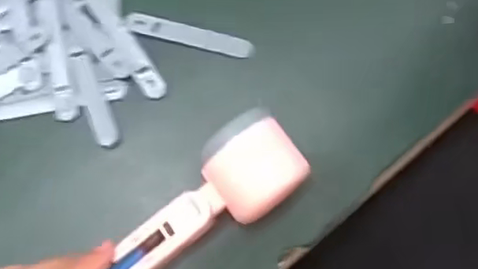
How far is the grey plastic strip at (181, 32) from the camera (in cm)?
42.7
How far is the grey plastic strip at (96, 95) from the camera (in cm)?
40.5
